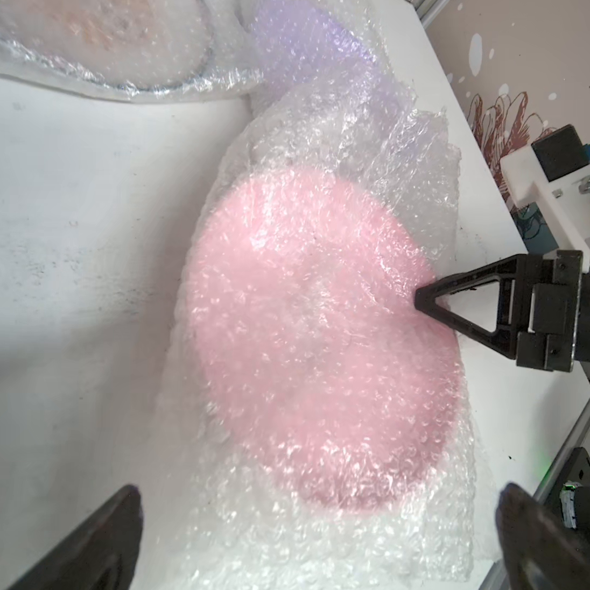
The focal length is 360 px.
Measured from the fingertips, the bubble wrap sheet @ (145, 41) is 29.2 centimetres away.
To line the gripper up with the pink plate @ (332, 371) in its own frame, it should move 0.8 centimetres to the right and 3.2 centimetres down.
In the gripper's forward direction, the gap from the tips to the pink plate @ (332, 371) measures 9.2 centimetres.
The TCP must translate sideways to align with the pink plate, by 0.8 centimetres to the right.
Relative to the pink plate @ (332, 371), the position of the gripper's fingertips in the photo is lower.
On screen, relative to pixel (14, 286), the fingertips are lower.
